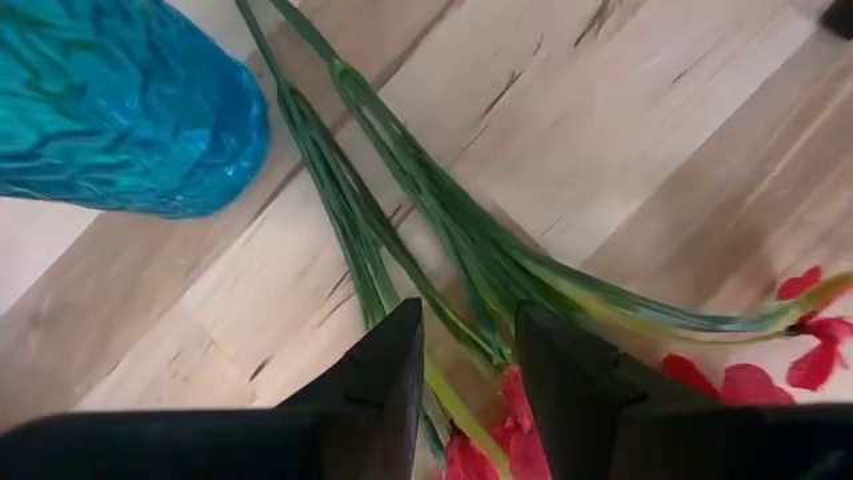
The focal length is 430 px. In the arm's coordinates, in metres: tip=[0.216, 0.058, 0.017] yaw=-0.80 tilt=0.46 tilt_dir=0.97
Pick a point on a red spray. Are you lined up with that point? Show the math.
Red spray: pixel (457, 238)
Spot straight below the gripper: (477, 305)
Error right in the image ≈ -0.006 m
Error up in the image ≈ 0.023 m
Image right, in the arm's axes = (cos(yaw), sin(yaw)) = (cos(-0.80), sin(-0.80)) = (0.697, -0.717)
Image up, in the arm's axes = (-sin(yaw), cos(yaw)) = (0.717, 0.697)
Move = error right × image right + error up × image up = -0.006 × (0.697, -0.717) + 0.023 × (0.717, 0.697) = (0.012, 0.020) m
New position = tip + move = (0.216, 0.058) + (0.012, 0.020) = (0.228, 0.078) m
Distance to move = √(0.012² + 0.020²) = 0.023 m
Lined up (within 0.02 m)? 0.023 ≥ 0.02, so no
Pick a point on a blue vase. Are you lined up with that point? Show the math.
Blue vase: pixel (120, 120)
Spot straight below the gripper: (477, 305)
Error right in the image ≈ -0.080 m
Error up in the image ≈ 0.044 m
Image right, in the arm's axes = (cos(yaw), sin(yaw)) = (cos(-0.80), sin(-0.80)) = (0.697, -0.717)
Image up, in the arm's axes = (-sin(yaw), cos(yaw)) = (0.717, 0.697)
Move = error right × image right + error up × image up = -0.080 × (0.697, -0.717) + 0.044 × (0.717, 0.697) = (-0.024, 0.088) m
New position = tip + move = (0.216, 0.058) + (-0.024, 0.088) = (0.192, 0.146) m
Distance to move = √((-0.024)² + 0.088²) = 0.091 m
Lined up (within 0.02 m)? 0.091 ≥ 0.02, so no
